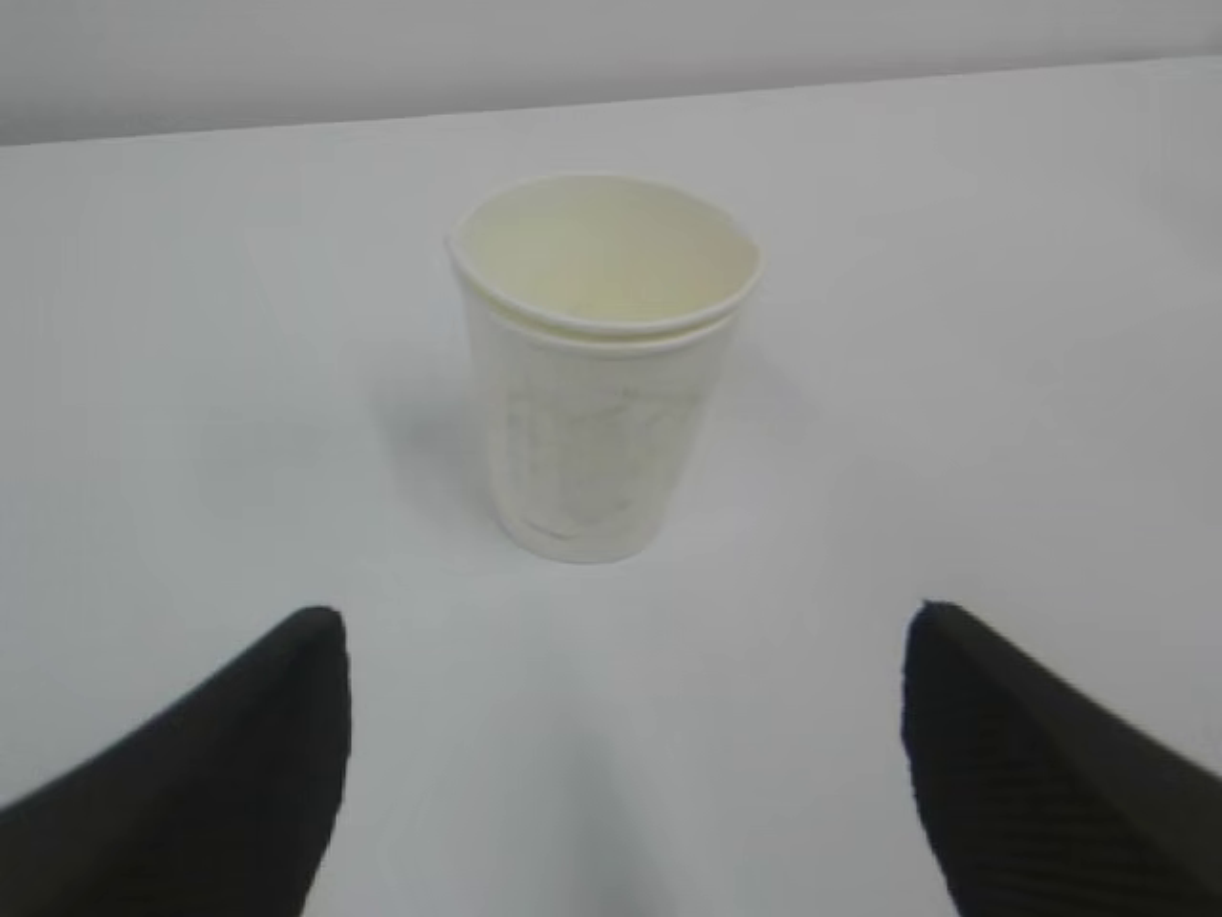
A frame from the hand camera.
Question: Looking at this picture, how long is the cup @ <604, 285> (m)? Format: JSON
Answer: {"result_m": 0.099}

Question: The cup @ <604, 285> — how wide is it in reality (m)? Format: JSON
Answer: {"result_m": 0.063}

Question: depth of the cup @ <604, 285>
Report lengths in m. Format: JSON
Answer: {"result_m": 0.251}

